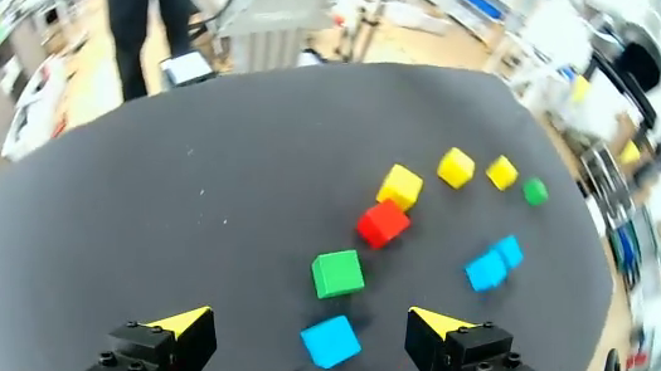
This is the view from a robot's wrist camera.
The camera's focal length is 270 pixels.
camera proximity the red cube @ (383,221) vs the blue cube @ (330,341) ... The blue cube
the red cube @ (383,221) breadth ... 3.8 cm
